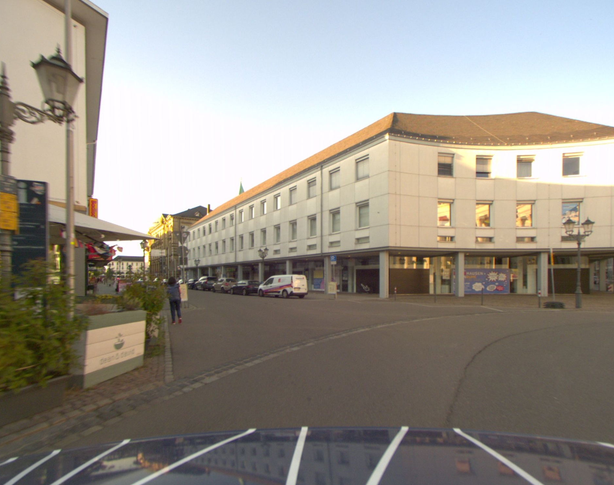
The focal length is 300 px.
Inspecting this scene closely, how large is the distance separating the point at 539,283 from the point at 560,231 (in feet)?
13.4

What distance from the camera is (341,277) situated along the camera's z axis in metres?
29.3

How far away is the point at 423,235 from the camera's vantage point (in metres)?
21.9

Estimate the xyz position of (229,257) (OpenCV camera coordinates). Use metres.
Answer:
(-11.74, 2.43, 44.75)

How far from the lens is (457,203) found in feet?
74.8

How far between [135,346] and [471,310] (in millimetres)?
14607

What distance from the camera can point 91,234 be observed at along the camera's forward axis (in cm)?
587

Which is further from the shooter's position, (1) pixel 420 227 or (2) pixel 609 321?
(1) pixel 420 227

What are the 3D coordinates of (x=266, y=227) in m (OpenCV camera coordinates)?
(-4.73, -1.64, 35.60)

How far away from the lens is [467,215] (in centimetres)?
2282

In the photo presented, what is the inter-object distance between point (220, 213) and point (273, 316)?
139 feet

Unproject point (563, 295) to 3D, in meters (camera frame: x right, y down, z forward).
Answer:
(21.66, 4.46, 24.73)

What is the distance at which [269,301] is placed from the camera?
19.7m

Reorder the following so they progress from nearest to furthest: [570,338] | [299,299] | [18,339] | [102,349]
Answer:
[18,339] → [102,349] → [570,338] → [299,299]

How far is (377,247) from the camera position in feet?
71.4

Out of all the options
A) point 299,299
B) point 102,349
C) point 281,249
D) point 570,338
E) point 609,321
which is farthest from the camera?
point 281,249

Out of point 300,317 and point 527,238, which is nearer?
point 300,317

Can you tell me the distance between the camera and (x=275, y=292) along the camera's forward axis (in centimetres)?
2275

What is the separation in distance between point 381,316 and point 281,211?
22.7 m

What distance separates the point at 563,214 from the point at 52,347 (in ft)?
97.5

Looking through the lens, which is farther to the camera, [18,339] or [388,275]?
[388,275]

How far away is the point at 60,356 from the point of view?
3.21 m

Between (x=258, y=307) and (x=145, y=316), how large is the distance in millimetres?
10489
